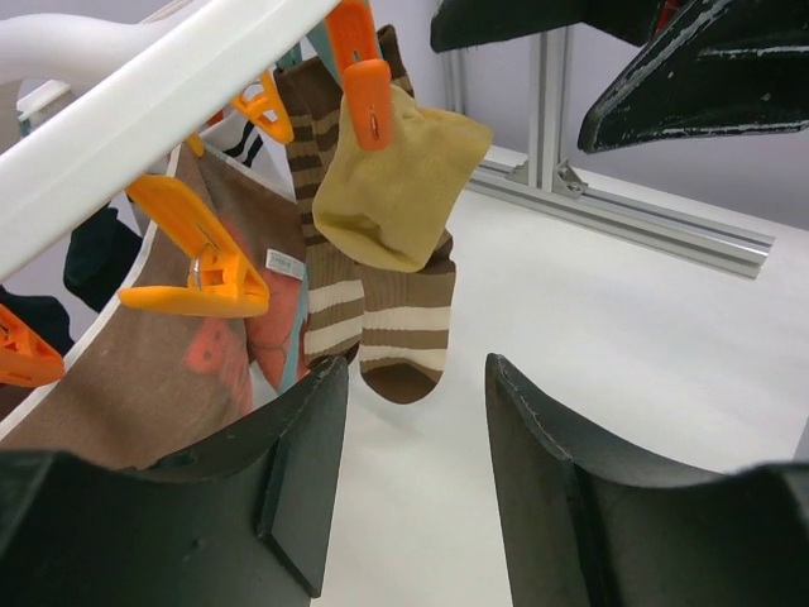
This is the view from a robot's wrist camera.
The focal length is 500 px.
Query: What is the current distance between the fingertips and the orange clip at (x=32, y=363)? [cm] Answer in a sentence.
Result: The orange clip at (x=32, y=363) lies roughly 14.6 centimetres from the fingertips.
